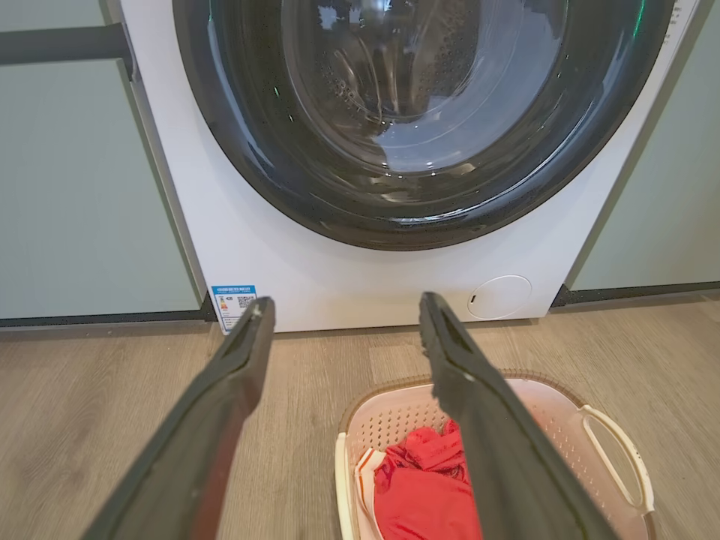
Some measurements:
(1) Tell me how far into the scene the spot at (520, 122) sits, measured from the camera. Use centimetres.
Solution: Its depth is about 42.8 centimetres.
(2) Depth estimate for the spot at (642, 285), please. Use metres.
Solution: Estimated at 0.699 metres.
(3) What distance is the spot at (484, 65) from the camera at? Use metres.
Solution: Estimated at 0.411 metres.
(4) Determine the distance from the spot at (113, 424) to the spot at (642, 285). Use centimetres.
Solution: Looks like 95.7 centimetres.
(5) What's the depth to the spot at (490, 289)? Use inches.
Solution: The camera is 24.9 inches from the spot at (490, 289).
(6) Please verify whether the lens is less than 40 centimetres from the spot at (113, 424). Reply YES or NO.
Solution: NO.
